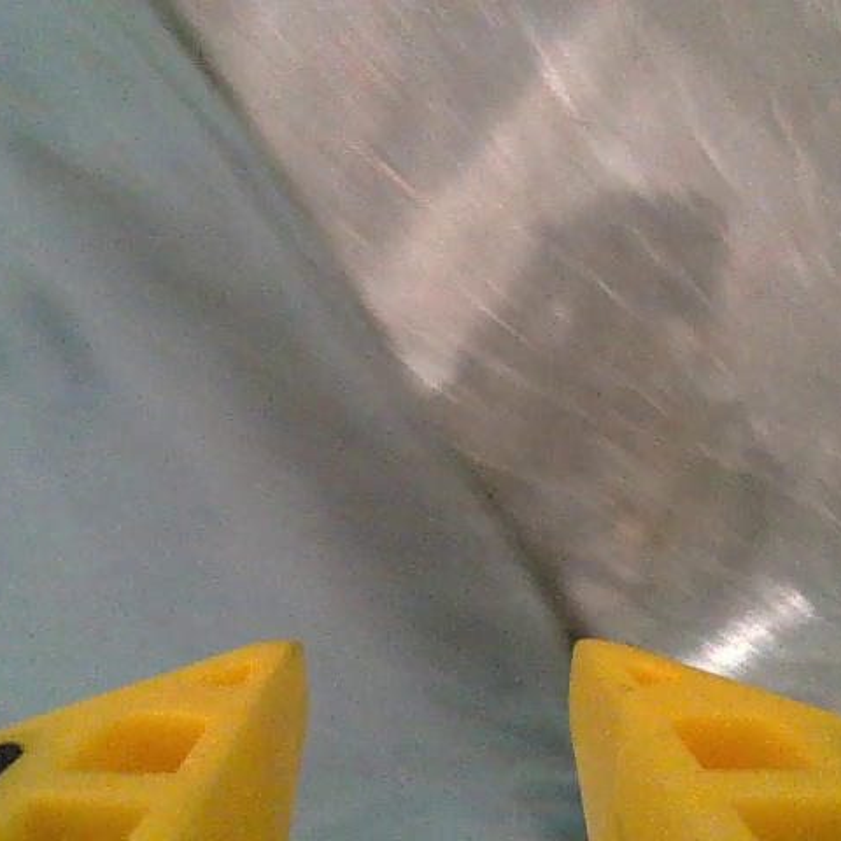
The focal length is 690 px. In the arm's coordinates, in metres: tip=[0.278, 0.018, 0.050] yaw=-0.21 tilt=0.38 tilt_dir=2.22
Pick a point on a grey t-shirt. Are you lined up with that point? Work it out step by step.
Grey t-shirt: pixel (151, 456)
Where the gripper would land: (495, 566)
Offset right in the picture ≈ -0.072 m
Offset up in the picture ≈ 0.016 m
Picture right, in the arm's axes = (cos(yaw), sin(yaw)) = (cos(-0.21), sin(-0.21)) = (0.978, -0.208)
Picture up, in the arm's axes = (-sin(yaw), cos(yaw)) = (0.208, 0.978)
Move = offset right × picture right + offset up × picture up = -0.072 × (0.978, -0.208) + 0.016 × (0.208, 0.978) = (-0.067, 0.031) m
Goal = tip + move = (0.278, 0.018) + (-0.067, 0.031) = (0.211, 0.049) m
Length of the move = √((-0.067)² + 0.031²) = 0.074 m
Lined up (within 0.02 m)? 0.074 ≥ 0.02, so no
